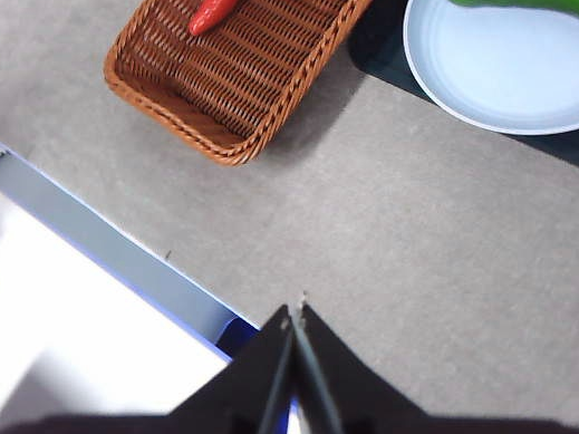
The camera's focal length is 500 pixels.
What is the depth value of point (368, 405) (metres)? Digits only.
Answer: 0.081
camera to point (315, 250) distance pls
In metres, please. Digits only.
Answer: 0.426
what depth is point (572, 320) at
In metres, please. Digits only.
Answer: 0.350
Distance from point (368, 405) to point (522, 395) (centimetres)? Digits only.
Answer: 32.2
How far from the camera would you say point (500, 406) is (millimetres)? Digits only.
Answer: 353
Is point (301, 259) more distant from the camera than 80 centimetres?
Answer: No.
